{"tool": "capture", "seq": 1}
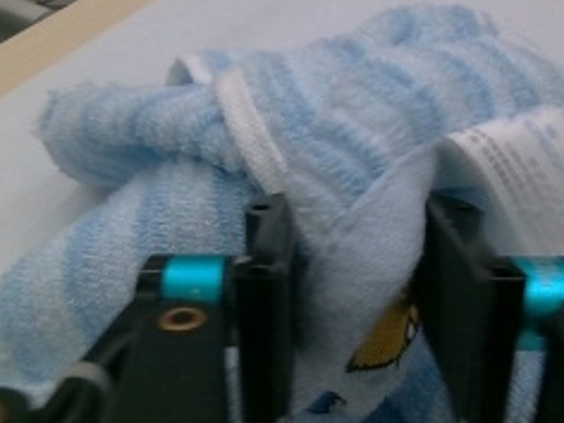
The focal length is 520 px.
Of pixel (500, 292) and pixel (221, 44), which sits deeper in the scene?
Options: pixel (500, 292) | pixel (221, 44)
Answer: pixel (221, 44)
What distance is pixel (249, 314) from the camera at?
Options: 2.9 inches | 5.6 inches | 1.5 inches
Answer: 2.9 inches
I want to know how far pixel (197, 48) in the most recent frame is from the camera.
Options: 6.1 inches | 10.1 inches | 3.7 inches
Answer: 10.1 inches
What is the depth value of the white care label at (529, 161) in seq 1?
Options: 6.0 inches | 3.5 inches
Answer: 3.5 inches
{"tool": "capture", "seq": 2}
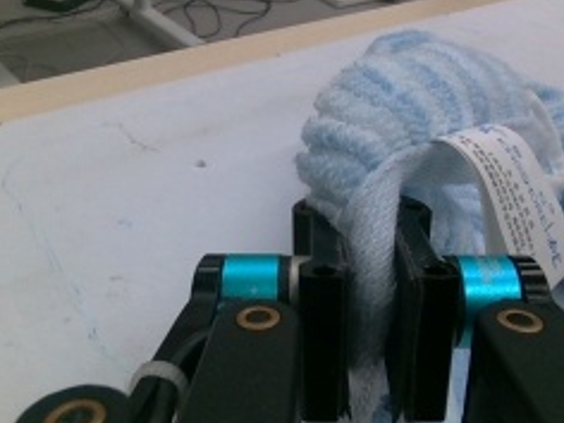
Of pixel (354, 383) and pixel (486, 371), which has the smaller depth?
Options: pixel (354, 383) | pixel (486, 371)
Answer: pixel (486, 371)
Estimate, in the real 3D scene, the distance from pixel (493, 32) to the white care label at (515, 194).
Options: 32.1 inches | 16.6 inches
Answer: 16.6 inches
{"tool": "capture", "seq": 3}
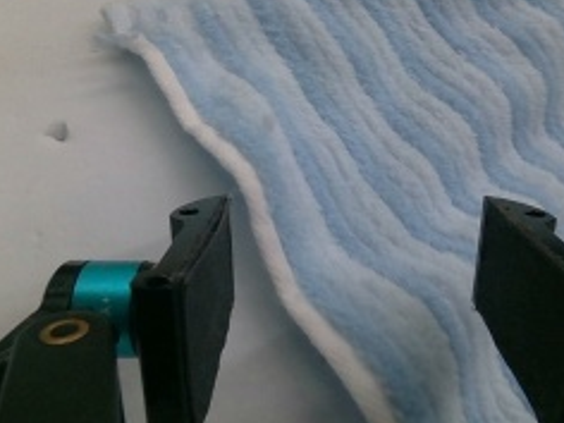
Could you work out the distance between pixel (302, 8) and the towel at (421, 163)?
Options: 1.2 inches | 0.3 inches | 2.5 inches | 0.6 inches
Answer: 2.5 inches
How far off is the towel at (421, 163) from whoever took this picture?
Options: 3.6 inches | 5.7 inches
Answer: 5.7 inches
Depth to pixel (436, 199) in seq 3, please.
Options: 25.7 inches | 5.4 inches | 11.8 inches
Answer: 5.4 inches
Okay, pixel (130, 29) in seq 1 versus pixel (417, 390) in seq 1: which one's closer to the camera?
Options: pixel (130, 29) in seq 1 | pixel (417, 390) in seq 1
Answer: pixel (417, 390) in seq 1
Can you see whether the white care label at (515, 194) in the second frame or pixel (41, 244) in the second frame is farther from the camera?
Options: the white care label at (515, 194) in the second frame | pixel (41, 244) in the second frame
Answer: pixel (41, 244) in the second frame
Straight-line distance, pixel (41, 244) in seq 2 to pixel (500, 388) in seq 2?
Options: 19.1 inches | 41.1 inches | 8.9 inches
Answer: 8.9 inches
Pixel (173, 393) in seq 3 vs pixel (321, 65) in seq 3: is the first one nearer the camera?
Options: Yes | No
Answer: Yes
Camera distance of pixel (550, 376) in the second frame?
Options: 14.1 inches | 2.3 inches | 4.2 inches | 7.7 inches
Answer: 2.3 inches
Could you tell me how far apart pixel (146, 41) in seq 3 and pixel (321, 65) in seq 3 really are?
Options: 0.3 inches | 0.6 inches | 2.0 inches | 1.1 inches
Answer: 2.0 inches
